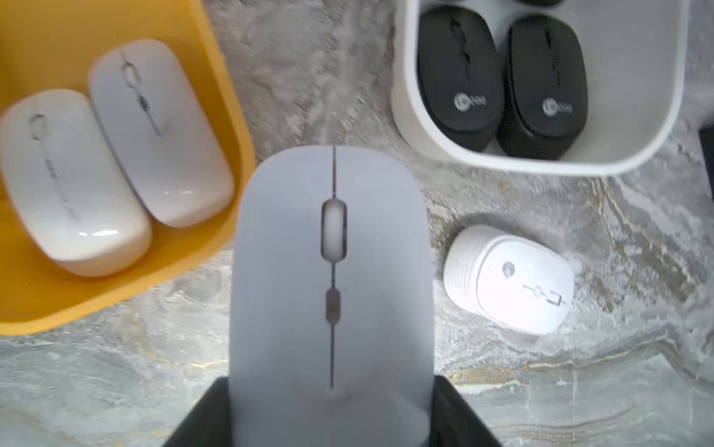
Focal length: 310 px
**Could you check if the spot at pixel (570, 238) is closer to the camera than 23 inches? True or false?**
True.

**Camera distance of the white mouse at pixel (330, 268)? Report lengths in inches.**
~3.2 inches.

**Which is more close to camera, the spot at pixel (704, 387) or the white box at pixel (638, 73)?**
The white box at pixel (638, 73).

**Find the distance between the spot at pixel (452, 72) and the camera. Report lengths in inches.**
~8.2 inches.

